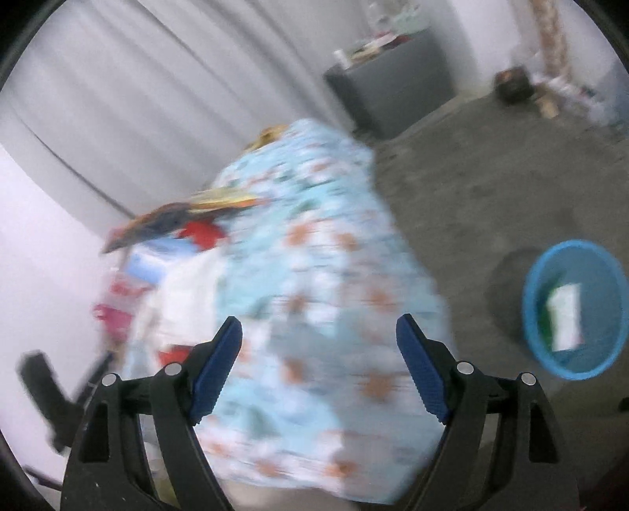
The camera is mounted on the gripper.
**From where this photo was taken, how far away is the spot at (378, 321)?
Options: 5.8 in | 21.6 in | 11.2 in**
5.8 in

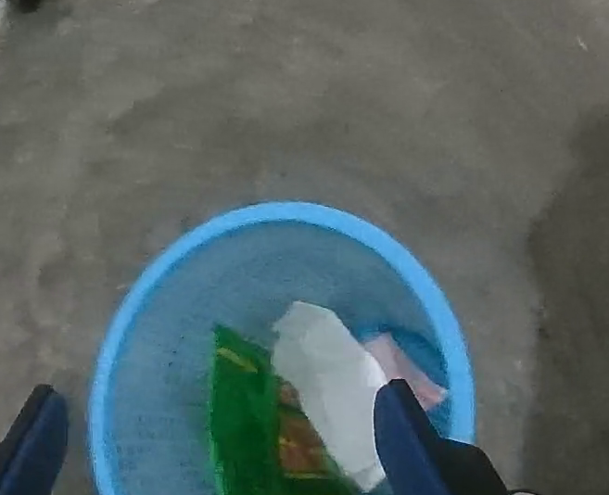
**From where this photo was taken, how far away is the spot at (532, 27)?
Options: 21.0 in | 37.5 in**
21.0 in

